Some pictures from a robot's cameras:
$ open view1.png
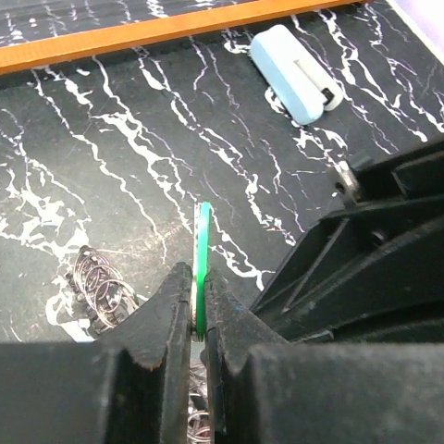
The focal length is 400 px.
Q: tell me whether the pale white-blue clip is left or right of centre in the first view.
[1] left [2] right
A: 2
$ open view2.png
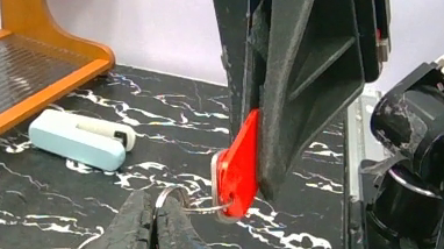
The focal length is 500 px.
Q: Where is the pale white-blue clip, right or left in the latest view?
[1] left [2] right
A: 1
